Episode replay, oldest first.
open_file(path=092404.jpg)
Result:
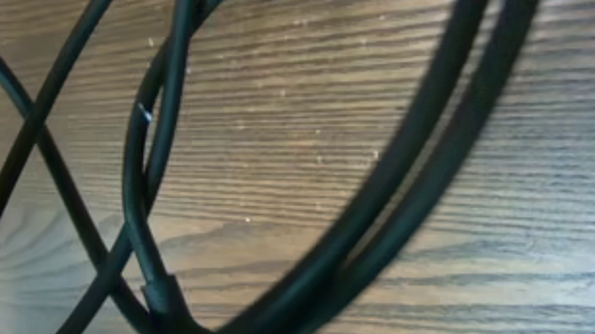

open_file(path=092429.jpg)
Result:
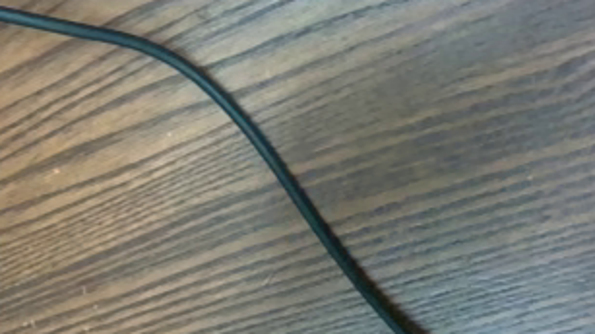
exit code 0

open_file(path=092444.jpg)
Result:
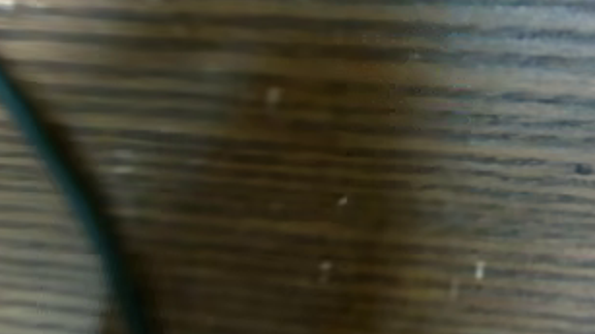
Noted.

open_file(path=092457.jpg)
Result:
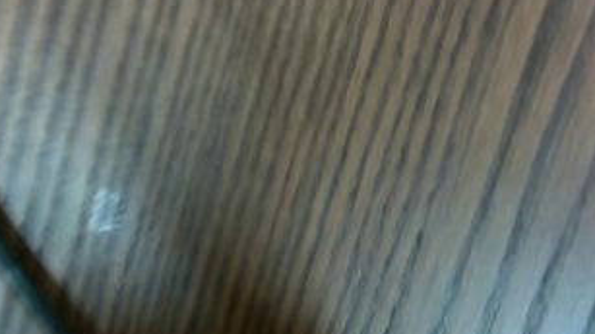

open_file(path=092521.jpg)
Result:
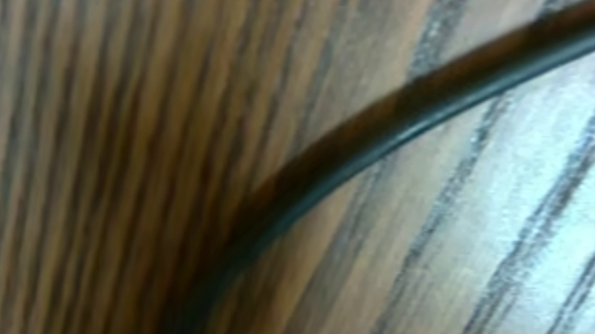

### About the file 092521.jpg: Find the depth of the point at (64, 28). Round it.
That's 7 cm.

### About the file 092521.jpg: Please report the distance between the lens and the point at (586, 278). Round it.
Estimated at 8 cm.

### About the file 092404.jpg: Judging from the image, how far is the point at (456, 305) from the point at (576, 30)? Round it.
Around 10 cm.

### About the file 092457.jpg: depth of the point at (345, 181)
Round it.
Close to 11 cm.

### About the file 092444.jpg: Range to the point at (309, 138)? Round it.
9 cm from the camera.

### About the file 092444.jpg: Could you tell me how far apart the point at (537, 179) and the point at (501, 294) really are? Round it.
~2 cm

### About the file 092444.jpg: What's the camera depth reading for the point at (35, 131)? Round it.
Maybe 9 cm.

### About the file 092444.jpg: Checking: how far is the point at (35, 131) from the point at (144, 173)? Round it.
About 2 cm.

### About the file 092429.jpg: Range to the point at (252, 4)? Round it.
Somewhere near 18 cm.

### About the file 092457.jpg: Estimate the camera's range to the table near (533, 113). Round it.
Maybe 11 cm.

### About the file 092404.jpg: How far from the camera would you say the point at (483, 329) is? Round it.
Roughly 22 cm.

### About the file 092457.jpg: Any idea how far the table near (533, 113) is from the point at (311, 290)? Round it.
~5 cm

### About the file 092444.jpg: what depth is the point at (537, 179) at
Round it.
The camera is 9 cm from the point at (537, 179).

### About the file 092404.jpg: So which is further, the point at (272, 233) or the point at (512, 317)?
The more distant is the point at (272, 233).

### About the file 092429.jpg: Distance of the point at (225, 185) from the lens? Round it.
Around 19 cm.

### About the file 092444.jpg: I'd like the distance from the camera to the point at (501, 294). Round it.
Close to 9 cm.

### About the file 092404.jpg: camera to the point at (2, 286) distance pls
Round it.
The depth is 41 cm.

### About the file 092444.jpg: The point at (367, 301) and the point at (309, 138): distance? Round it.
Looks like 3 cm.

